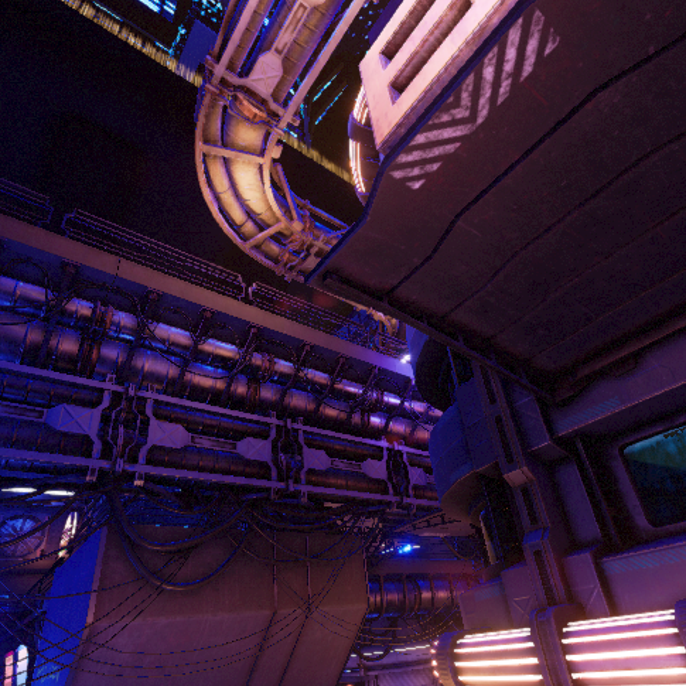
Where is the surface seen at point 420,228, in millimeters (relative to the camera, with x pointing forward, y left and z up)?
(4132, -708, 1010)

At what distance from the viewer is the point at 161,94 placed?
62.1 metres

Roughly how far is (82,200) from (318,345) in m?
56.5

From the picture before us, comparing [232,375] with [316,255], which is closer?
[232,375]

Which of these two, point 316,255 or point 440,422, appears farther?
point 316,255

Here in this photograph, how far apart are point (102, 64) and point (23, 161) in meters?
16.5

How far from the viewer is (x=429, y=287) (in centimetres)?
484

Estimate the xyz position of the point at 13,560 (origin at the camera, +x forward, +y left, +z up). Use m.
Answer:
(36.38, 26.48, -17.67)

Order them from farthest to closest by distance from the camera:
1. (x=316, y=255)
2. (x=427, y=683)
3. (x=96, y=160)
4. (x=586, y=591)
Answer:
(x=96, y=160) → (x=427, y=683) → (x=316, y=255) → (x=586, y=591)

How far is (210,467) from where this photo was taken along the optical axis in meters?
13.5

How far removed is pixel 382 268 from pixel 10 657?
89.0 ft

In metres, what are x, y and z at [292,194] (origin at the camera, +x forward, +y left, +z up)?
(18.30, 1.93, 5.69)

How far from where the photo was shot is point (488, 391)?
721 centimetres

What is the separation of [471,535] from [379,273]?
588 inches

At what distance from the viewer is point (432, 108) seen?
326cm

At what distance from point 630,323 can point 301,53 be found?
40.8 feet

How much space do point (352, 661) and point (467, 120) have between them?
118 feet

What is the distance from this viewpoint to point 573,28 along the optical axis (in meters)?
2.91

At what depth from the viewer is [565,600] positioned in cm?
525

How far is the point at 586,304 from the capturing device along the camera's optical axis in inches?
207

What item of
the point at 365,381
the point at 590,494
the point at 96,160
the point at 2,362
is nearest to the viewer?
the point at 590,494

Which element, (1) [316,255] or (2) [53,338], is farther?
(1) [316,255]

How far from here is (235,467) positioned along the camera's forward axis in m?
14.0
